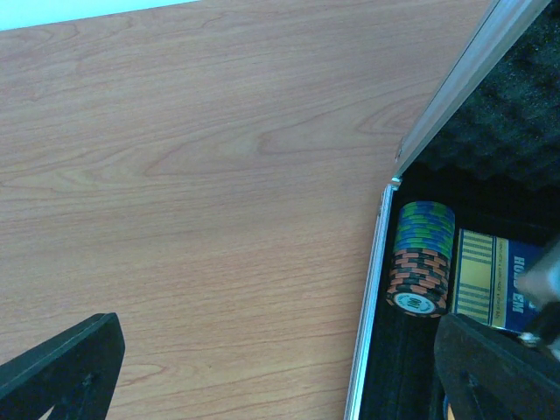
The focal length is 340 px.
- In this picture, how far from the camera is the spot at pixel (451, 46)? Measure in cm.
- 34.4cm
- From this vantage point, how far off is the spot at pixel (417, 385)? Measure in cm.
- 23.1cm
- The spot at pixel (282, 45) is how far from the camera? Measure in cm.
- 35.6cm
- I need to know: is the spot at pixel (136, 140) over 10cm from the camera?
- Yes
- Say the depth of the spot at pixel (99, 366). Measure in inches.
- 3.3in
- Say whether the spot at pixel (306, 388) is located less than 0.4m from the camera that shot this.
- Yes
